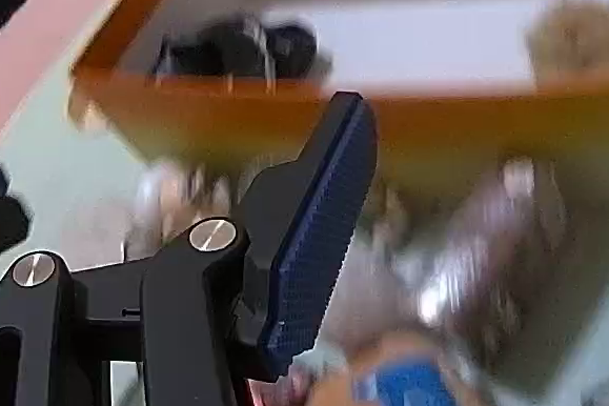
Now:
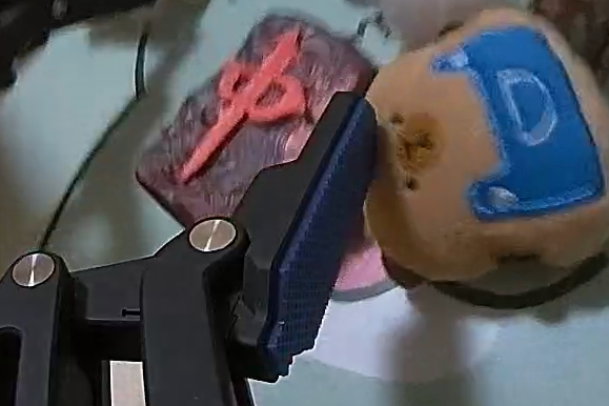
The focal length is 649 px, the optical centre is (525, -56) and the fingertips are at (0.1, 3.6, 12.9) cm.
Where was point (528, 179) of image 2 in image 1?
out of view
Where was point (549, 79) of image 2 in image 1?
[432, 403]
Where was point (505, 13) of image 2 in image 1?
[400, 343]
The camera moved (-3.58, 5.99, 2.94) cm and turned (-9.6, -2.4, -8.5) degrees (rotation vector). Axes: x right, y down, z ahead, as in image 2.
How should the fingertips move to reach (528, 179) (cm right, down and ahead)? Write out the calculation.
Same point in image 1: out of view, so can't triangulate
Estimated depth ≈ 10.5 cm
Right of the camera ≈ 0.0 cm
Down from the camera ≈ 4.0 cm
From the fingertips = (right, down, depth) - fingertips = (0.0, 4.0, 10.5) - (0.1, 3.6, 12.9) = (-0.1, 0.4, -2.4) cm
Between the fingers? yes
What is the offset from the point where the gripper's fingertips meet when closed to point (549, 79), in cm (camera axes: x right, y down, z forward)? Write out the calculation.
Same point in image 1: (432, 403)
Lens distortion: too large to triangulate
Estimated depth ≈ 11.6 cm
Right of the camera = (x - centre x) · depth / focal length = (549 - 525) · 11.6 / 649 = 0.4 cm
Down from the camera = (y - centre y) · depth / focal length = (79 - (-56)) · 11.6 / 649 = 2.4 cm
From the fingertips = (right, down, depth) - fingertips = (0.4, 2.4, 11.6) - (0.1, 3.6, 12.9) = (0.3, -1.2, -1.3) cm
Between the fingers? maybe
